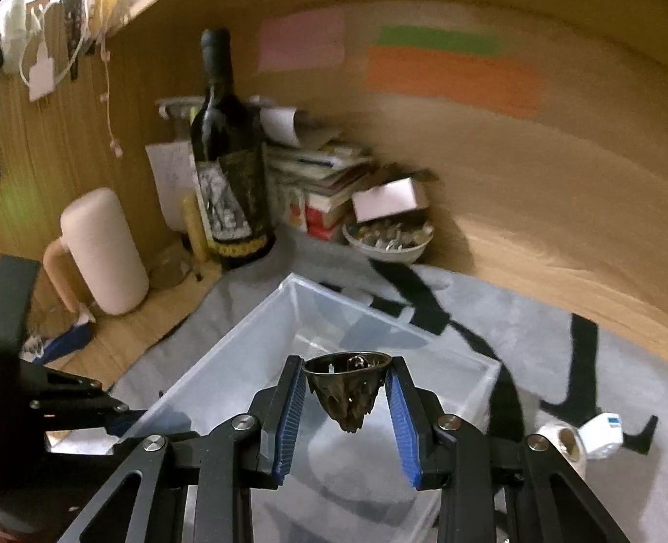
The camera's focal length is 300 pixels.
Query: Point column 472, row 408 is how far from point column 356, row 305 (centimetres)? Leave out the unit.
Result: 10.2
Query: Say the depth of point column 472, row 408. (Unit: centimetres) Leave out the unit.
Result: 15.3
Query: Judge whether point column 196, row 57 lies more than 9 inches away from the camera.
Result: Yes.
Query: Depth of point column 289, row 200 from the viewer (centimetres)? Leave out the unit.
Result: 34.6
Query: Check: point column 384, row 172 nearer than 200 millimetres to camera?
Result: No.
